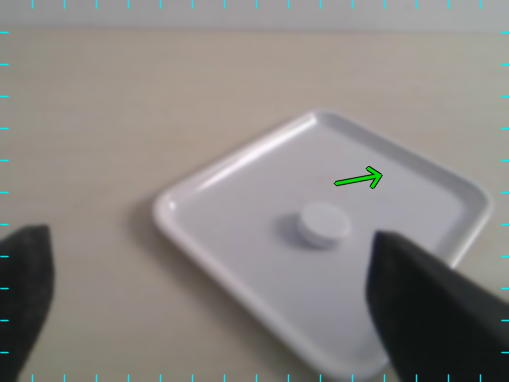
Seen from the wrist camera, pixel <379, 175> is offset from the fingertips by 160 millimetres right.
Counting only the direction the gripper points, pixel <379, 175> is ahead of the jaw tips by 299 millimetres.
